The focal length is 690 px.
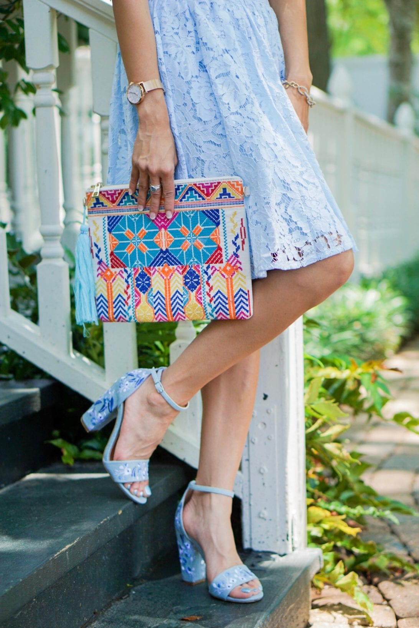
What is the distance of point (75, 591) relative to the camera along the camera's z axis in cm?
138

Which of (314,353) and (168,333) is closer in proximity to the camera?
(168,333)

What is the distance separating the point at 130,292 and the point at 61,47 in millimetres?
1063

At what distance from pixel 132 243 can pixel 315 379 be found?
0.84m

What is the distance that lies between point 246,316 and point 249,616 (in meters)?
0.62

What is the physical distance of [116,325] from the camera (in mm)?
1793

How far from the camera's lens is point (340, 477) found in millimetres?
2170

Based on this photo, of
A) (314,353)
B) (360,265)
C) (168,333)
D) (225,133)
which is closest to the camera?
(225,133)

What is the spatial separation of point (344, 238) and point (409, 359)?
3.93 meters

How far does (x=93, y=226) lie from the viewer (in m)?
1.51

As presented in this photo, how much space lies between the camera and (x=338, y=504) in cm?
207

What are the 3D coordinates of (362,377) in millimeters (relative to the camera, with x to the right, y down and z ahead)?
(483, 200, 2186)

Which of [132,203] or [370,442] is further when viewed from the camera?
[370,442]

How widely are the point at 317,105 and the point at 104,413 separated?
3.22 m

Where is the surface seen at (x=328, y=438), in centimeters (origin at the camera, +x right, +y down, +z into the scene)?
(36, 38, 212)

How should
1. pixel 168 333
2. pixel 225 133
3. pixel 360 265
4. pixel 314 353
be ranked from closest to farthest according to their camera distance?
1. pixel 225 133
2. pixel 168 333
3. pixel 314 353
4. pixel 360 265

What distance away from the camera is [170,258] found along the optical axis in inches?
57.0

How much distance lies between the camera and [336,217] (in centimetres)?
148

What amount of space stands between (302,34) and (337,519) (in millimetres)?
1319

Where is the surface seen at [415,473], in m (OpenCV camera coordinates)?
(0.84, 0.64, 2.81)

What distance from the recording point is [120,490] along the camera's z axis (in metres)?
1.65

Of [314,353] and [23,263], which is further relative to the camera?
[314,353]

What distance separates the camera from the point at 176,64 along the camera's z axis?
4.81 ft
